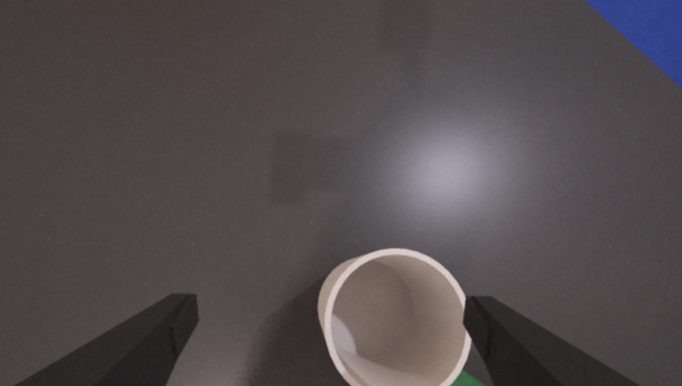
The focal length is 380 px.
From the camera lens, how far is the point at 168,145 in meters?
0.297

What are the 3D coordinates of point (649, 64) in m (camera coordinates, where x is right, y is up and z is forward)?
(0.284, 0.118, 0.356)

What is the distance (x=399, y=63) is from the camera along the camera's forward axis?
1.090 feet

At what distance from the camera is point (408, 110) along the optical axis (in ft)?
1.061

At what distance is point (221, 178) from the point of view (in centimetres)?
29.6

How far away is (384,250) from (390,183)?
0.390 feet

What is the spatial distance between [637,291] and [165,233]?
0.372 m

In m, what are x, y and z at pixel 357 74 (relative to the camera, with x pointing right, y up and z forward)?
(0.014, 0.103, 0.326)

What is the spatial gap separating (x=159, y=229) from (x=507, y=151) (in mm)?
291

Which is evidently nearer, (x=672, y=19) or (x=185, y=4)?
(x=185, y=4)

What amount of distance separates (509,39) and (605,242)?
0.636ft

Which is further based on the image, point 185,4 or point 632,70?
point 632,70

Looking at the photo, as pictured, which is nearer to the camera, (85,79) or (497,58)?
(85,79)

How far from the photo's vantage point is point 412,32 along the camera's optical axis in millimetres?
340

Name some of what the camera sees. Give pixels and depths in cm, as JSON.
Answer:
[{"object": "mug", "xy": [394, 325], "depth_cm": 28.1}]

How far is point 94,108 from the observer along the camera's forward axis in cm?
29.8

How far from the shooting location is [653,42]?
4.862 feet

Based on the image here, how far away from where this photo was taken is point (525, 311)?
29.7cm
